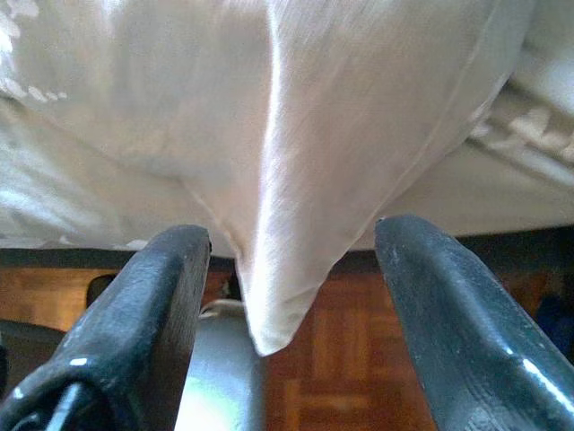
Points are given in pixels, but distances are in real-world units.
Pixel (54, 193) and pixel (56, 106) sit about 104 mm from each other.
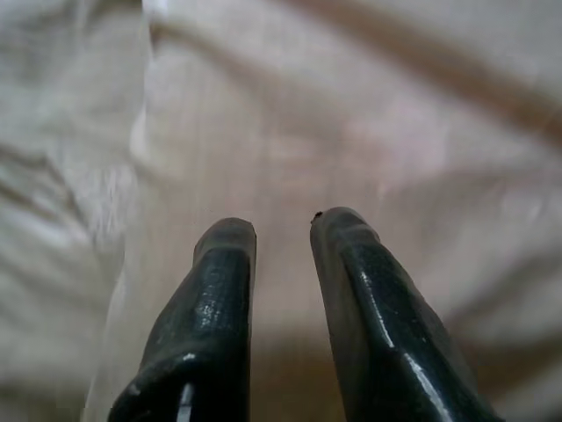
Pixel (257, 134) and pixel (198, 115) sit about 34 mm from each other.
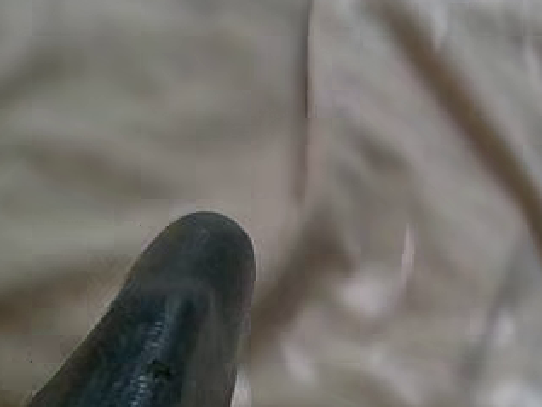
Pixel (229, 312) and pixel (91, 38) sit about 282 mm from each other.
